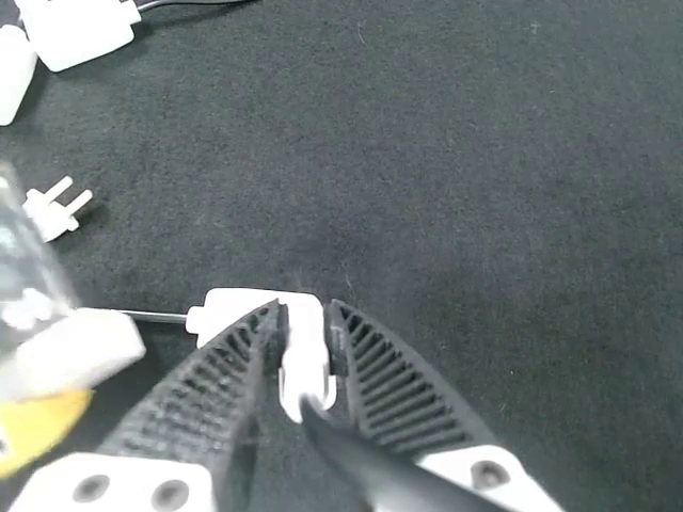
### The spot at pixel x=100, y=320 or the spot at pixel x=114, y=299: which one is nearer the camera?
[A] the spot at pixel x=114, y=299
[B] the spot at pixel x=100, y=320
[B] the spot at pixel x=100, y=320

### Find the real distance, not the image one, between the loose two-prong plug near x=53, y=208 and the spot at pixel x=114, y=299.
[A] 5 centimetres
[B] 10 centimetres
[A] 5 centimetres

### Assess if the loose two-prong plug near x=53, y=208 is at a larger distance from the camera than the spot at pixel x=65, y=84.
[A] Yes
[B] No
[B] No

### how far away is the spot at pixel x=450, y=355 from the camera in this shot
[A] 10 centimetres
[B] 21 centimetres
[B] 21 centimetres

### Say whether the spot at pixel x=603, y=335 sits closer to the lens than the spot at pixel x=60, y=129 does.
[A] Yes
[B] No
[A] Yes

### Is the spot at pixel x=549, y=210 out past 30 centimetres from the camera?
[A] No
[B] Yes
[A] No

